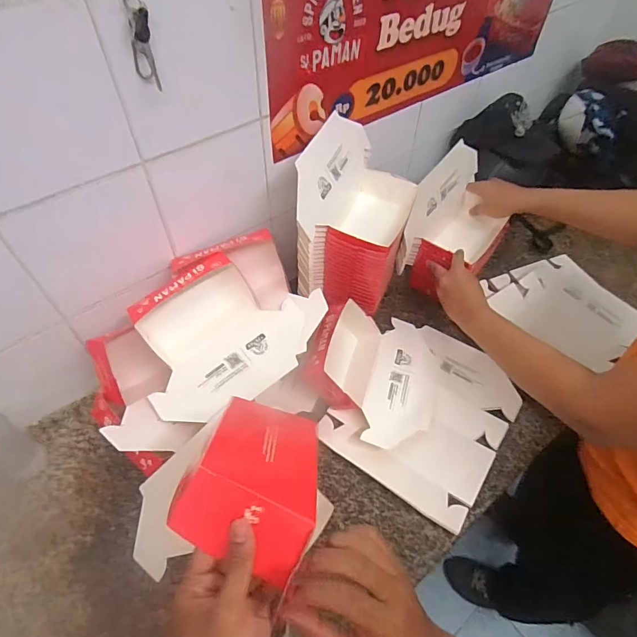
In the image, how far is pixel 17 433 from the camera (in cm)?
67.9

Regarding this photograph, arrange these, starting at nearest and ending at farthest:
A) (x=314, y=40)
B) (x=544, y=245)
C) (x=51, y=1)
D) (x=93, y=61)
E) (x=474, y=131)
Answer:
1. (x=51, y=1)
2. (x=93, y=61)
3. (x=314, y=40)
4. (x=474, y=131)
5. (x=544, y=245)

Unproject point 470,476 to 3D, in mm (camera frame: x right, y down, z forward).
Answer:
(262, 272, 725)

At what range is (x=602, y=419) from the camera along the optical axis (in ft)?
1.683

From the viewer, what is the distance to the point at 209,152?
2.124 ft

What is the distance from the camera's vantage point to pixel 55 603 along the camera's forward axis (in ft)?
2.015

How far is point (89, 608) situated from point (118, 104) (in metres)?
0.700

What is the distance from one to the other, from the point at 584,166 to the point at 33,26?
4.127 feet

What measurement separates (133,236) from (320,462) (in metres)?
0.494

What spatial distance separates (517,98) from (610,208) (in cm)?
37.3

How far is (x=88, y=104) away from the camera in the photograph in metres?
0.506

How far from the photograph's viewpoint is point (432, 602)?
1.348 meters

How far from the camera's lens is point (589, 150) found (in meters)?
1.124

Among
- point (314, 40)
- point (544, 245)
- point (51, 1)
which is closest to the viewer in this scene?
point (51, 1)

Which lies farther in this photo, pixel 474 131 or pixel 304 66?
pixel 474 131

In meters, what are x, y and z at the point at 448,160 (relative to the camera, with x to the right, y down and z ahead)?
(0.261, -0.316, 0.837)

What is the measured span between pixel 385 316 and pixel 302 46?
0.530m

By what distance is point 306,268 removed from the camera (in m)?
0.761

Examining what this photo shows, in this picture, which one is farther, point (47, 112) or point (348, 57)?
point (348, 57)

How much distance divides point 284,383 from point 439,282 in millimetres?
352

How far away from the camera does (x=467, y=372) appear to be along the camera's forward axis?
32.57 inches

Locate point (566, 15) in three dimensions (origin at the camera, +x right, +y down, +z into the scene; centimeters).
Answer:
(74.0, -90.3, 124.8)

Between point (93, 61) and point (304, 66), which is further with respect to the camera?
point (304, 66)
